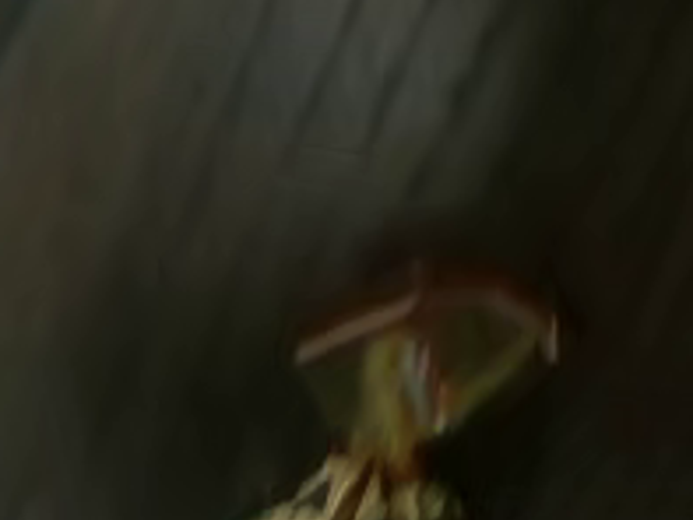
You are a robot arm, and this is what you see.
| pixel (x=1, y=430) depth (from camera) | 12.3 centimeters |
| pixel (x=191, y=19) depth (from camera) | 10.5 centimeters |
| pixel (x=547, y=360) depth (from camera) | 10.2 centimeters |
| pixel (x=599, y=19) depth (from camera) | 9.4 centimeters |
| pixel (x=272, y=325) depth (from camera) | 11.0 centimeters |
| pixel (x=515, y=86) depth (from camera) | 9.7 centimeters |
